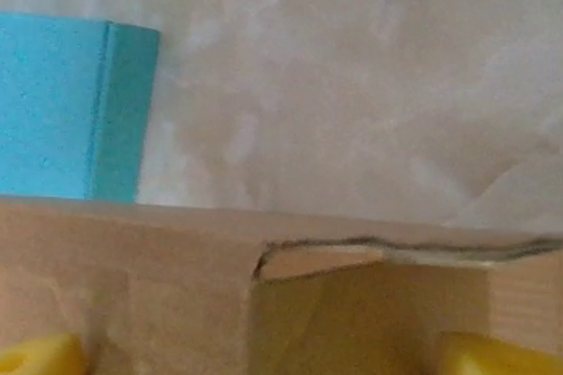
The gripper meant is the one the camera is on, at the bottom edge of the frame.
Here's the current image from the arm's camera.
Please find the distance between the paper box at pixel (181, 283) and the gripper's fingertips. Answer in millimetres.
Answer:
24
